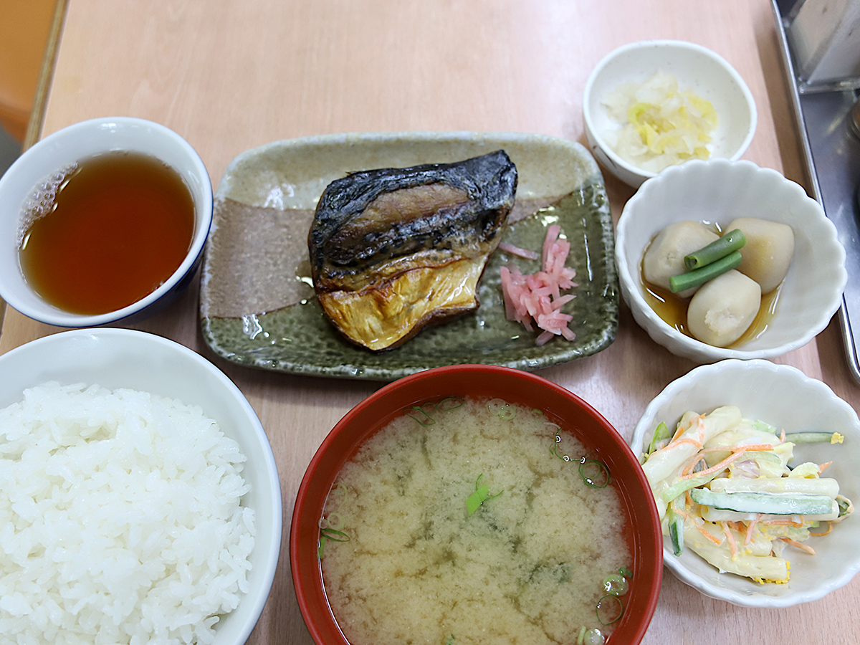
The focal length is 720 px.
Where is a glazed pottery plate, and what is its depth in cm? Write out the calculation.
Position in the image: (279, 263)
Edge pixels: (203, 266), (613, 246)
Size in pixels = √((613 - 203)² + (266 - 246)²) = 410 px
Actual size ≈ 21.9 cm
Depth = focal length × actual size / size in pixels = 720 × 21.9 / 410 = 38.5 cm
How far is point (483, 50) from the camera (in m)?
0.445
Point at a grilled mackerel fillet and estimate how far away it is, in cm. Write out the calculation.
Position in the image: (408, 245)
Edge pixels: (323, 309), (514, 166)
Size in pixels = √((514 - 323)² + (309 - 166)²) = 239 px
Actual size ≈ 12.2 cm
Depth = focal length × actual size / size in pixels = 720 × 12.2 / 239 = 36.8 cm
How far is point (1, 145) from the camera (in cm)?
49.8
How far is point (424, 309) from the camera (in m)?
0.365
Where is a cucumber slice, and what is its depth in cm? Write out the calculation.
Position in the image: (765, 502)
Edge pixels: (689, 495), (833, 507)
Size in pixels = √((833 - 689)² + (507 - 495)²) = 144 px
Actual size ≈ 5.9 cm
Depth = focal length × actual size / size in pixels = 720 × 5.9 / 144 = 29.5 cm
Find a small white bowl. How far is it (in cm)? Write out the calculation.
Position in the image: (722, 207)
Edge pixels: (625, 203), (840, 295)
Size in pixels = √((840 - 625)² + (295 - 203)²) = 234 px
Actual size ≈ 11.5 cm
Depth = focal length × actual size / size in pixels = 720 × 11.5 / 234 = 35.4 cm
